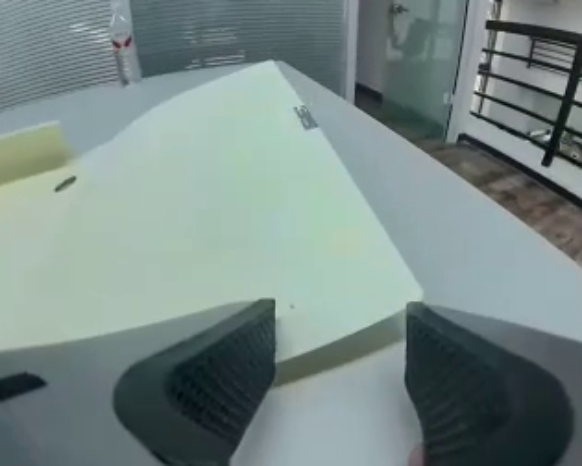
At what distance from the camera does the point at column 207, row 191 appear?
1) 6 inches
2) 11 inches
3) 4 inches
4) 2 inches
1)
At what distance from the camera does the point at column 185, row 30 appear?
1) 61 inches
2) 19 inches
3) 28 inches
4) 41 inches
4)
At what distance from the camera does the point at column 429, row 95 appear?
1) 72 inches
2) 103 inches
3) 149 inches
1)
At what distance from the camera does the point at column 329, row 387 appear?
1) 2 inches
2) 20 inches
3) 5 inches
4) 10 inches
3)
